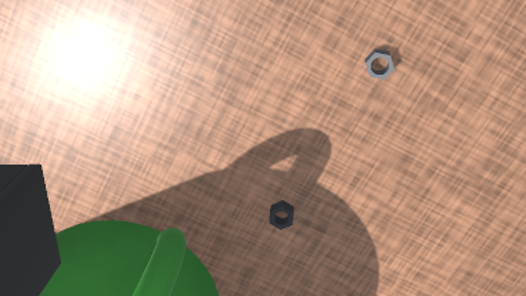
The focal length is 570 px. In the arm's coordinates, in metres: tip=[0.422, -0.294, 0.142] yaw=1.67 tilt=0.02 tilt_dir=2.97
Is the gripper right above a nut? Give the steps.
Nut: at (382, 72)
Where the gripper would land: (334, 49)
Gap right in the image ~ 0.017 m
Gap up in the image ~ -0.009 m
Image right, in the arm's axes = (cos(yaw), sin(yaw)) = (cos(1.67), sin(1.67)) = (-0.099, 0.995)
Image up, in the arm's axes = (-sin(yaw), cos(yaw)) = (-0.995, -0.099)
Move = gap right * image right + gap up * image up = 0.017 * (-0.099, 0.995) + (-0.009) * (-0.995, -0.099) = (0.007, 0.018) m
Goal = tip + move = (0.422, -0.294) + (0.007, 0.018) = (0.429, -0.276) m
Length of the move = sqrt(0.007**2 + 0.018**2) = 0.019 m
Lined up (within 0.02 m)? 0.019 < 0.02, so yes
